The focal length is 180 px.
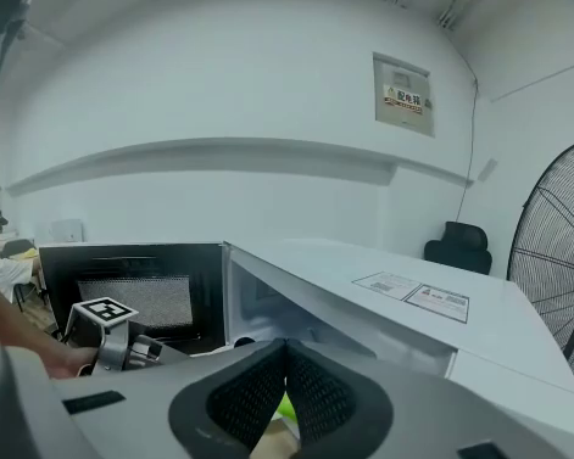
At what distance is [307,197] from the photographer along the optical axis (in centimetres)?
116.4

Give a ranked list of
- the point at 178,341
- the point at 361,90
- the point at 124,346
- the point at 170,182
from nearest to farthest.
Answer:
the point at 124,346, the point at 178,341, the point at 361,90, the point at 170,182

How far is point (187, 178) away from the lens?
1.140 meters

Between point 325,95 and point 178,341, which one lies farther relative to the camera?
point 325,95

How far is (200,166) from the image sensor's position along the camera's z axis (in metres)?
1.134

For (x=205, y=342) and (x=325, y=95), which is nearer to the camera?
(x=205, y=342)

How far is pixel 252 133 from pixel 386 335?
1105 mm

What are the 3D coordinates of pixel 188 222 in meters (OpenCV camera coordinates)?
(-0.671, -0.060, 1.169)

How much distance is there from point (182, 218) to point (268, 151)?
730 millimetres

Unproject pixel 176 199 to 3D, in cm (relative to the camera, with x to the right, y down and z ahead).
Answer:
(-75.7, -22.2, 115.2)

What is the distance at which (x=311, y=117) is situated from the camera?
0.976 meters

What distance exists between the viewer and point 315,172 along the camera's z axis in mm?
1150

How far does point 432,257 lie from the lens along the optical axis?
101.2 centimetres

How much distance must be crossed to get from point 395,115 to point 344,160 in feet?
1.524

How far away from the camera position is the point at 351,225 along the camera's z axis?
3.877 feet

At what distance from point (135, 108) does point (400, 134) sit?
1.740 meters

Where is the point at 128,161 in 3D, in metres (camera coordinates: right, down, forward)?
(-1.188, -0.547, 1.112)

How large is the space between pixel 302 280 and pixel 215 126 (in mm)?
1129

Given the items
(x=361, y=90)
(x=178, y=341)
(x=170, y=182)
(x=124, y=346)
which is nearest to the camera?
(x=124, y=346)

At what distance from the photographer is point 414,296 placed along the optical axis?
0.123m

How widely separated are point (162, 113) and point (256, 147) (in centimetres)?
65.8

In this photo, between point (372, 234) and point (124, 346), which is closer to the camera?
point (124, 346)

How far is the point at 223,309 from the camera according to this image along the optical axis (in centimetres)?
33.4
